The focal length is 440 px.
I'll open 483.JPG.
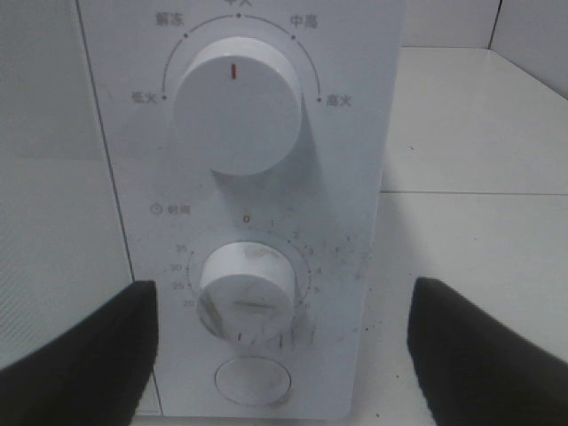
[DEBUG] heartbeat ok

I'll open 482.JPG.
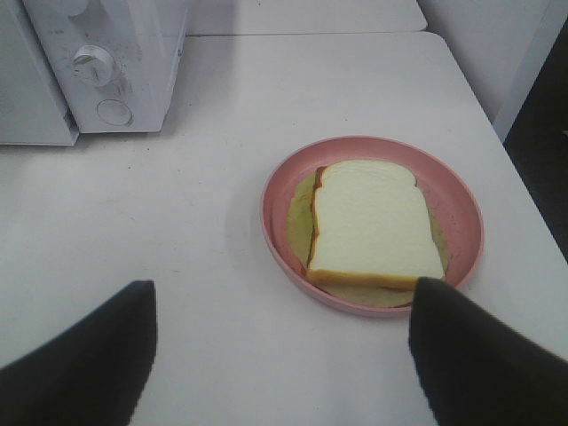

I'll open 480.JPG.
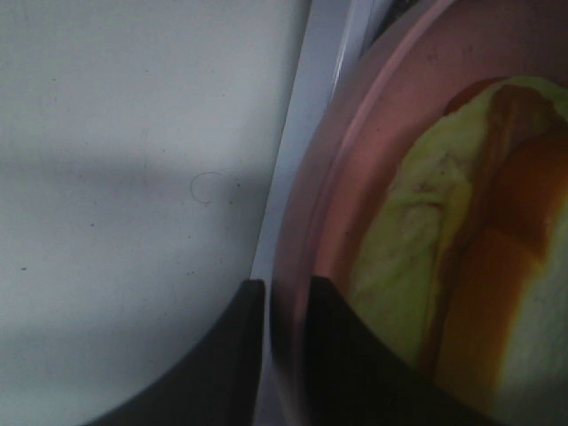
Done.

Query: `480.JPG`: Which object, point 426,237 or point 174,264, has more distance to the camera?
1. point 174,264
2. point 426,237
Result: 1
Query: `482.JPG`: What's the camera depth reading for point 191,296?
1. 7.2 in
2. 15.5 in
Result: 2
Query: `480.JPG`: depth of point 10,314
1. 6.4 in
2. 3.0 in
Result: 1
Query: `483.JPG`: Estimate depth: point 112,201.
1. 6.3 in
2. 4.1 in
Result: 1
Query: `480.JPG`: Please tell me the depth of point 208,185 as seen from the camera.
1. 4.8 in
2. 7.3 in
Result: 2
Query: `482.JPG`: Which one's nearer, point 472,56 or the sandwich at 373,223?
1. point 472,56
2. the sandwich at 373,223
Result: 2
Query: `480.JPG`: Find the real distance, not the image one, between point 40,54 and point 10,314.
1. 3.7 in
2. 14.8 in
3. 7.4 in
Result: 1
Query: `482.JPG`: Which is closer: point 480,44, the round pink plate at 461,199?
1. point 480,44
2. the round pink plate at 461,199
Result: 2
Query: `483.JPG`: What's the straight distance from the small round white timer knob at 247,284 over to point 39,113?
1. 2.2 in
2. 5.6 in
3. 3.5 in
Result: 3
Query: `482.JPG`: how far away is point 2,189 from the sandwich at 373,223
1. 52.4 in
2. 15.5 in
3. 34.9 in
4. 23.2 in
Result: 2
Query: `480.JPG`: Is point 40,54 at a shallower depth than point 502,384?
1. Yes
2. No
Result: 2
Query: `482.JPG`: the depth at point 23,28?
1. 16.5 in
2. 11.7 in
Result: 1
